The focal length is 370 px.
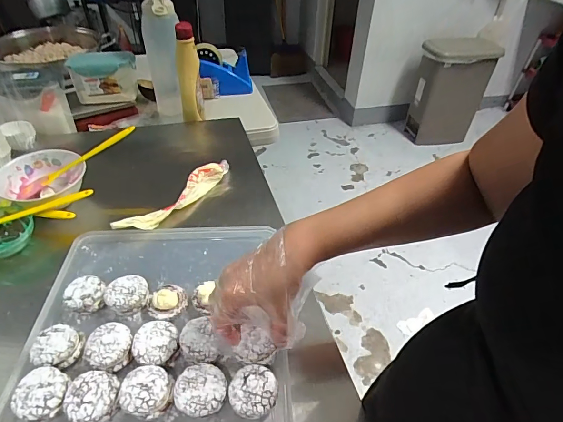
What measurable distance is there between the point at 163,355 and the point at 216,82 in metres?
0.793

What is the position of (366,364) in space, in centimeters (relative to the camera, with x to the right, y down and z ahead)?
(28.0, 50.7, 122.7)

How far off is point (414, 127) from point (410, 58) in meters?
0.388

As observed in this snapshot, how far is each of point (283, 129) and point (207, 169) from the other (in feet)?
5.710

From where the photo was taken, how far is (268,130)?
3.009ft

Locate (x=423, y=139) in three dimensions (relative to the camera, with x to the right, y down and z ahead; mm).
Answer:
(825, -412, 2197)

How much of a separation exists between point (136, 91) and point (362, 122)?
5.379ft

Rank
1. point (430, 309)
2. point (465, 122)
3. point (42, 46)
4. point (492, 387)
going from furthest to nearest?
point (465, 122) → point (430, 309) → point (42, 46) → point (492, 387)

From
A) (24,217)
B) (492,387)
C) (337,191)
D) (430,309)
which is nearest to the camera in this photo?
(492,387)

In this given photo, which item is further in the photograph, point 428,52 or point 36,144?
point 428,52

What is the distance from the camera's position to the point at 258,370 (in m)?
0.378

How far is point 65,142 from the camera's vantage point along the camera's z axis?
80.1 cm

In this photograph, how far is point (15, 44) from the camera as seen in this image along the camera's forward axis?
3.719 feet

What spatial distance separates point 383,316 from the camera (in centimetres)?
137.6

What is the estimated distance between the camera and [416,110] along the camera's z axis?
7.049ft

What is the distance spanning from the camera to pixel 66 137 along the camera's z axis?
2.603 ft

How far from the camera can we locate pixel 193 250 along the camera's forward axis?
535 mm

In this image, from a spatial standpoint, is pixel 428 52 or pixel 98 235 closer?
pixel 98 235

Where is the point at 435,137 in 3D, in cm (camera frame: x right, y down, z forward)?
(89.2, -42.2, 219.3)

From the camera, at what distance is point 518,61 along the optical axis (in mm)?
2248

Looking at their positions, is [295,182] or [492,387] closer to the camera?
[492,387]

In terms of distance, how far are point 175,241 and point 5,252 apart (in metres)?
0.231

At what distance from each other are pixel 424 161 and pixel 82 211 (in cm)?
194.1
